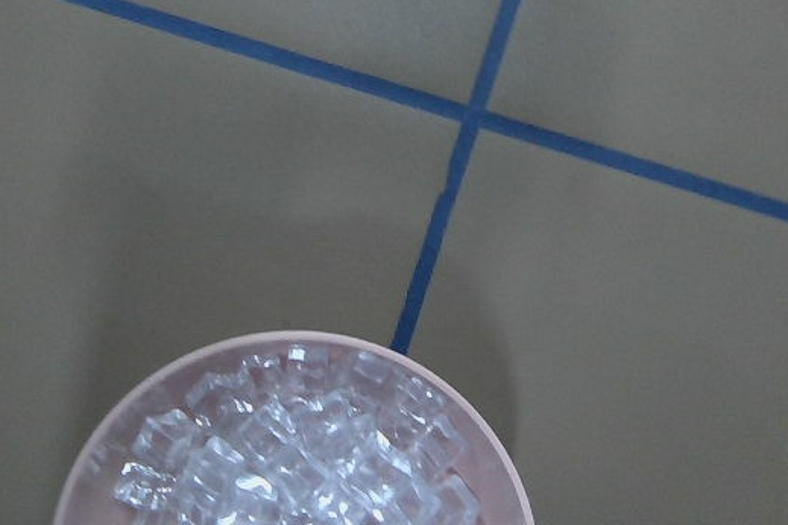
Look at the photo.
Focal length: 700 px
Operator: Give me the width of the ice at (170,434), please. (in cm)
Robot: 2.5 centimeters or so.
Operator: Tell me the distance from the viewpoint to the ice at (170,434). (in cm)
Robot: Its depth is about 33.3 centimeters.
